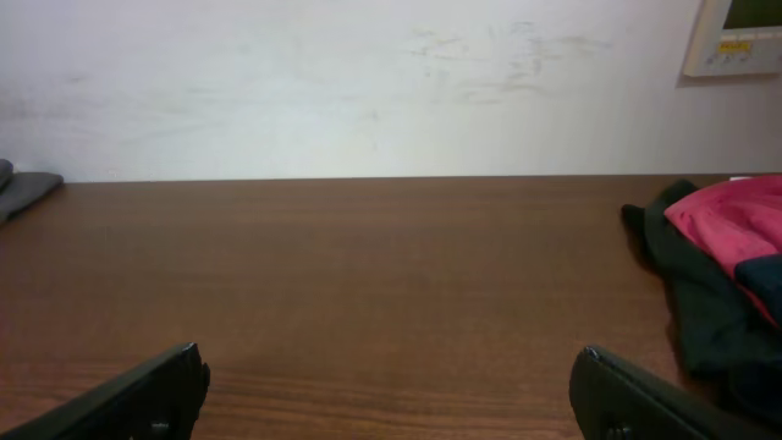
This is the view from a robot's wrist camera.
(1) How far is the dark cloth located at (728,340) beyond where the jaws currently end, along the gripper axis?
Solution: Approximately 16.0 centimeters.
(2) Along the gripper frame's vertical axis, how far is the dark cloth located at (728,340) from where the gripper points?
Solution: Down: 13.3 centimeters.
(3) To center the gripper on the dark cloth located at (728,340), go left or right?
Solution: Right.
